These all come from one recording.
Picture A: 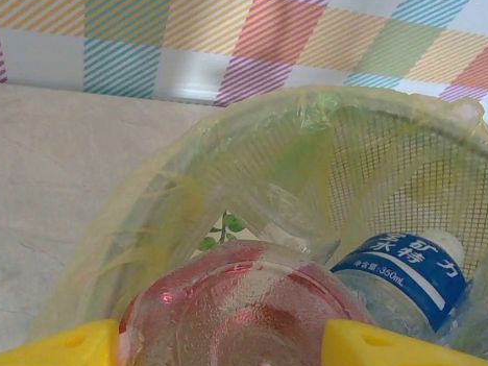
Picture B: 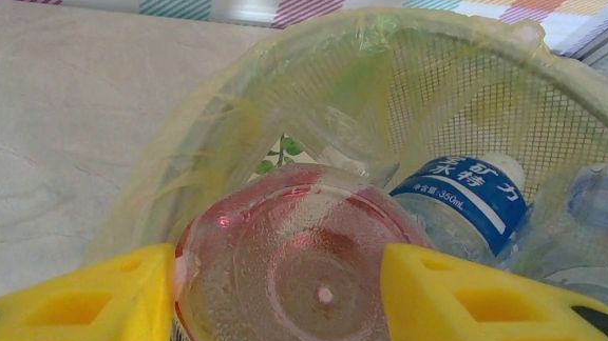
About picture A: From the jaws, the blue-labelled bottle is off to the right as seen in the photo.
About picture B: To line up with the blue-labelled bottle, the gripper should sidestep right.
